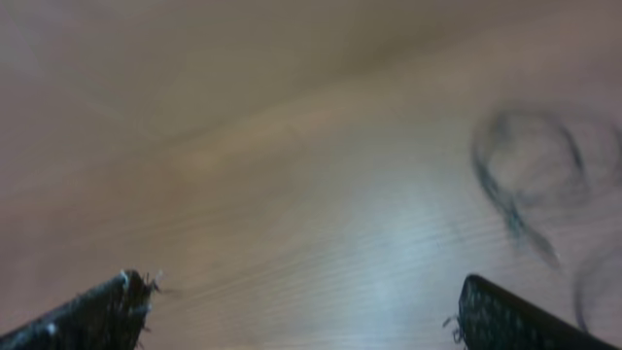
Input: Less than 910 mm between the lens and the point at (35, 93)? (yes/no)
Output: Yes
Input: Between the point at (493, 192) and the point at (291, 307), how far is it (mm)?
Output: 319 mm
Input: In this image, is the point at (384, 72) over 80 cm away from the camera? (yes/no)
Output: No
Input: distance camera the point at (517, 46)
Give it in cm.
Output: 46.9 cm
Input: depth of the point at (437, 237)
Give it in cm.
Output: 41.7 cm
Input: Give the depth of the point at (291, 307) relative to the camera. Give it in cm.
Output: 45.0 cm
